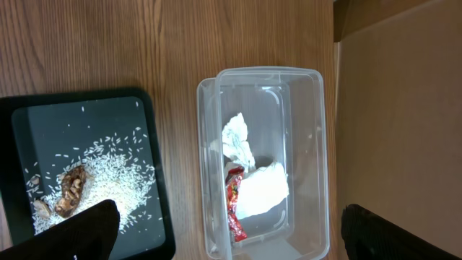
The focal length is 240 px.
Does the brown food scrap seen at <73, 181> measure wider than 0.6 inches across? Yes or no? Yes
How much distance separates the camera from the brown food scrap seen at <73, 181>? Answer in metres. 0.320
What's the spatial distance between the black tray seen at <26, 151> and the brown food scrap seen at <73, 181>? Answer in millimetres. 72
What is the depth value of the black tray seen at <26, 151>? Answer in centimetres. 31.1
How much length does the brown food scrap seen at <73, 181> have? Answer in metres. 0.071
